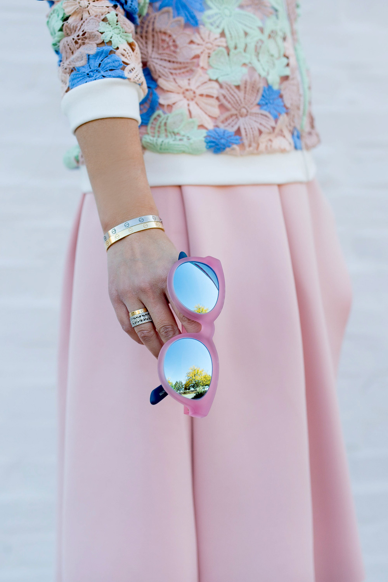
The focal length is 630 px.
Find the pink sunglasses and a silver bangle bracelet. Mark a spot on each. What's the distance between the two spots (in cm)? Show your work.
Pink sunglasses: at (193, 349), depth ≈ 54.9 cm
Silver bangle bracelet: at (131, 224), depth ≈ 59.9 cm
Offset in the image plane ≈ 12.8 cm
Depth offset = 59.9 - 54.9 = 5.0 cm
Distance = sqrt(offset in the image plane^2 + depth offset^2) = sqrt(12.8^2 + 5.0^2) = 13.7 cm
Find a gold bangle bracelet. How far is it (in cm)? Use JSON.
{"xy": [132, 231], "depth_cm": 59.8}
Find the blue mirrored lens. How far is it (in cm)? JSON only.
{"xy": [188, 368], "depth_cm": 54.3}
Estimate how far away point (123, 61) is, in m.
0.62
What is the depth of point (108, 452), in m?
0.68
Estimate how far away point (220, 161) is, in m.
0.71
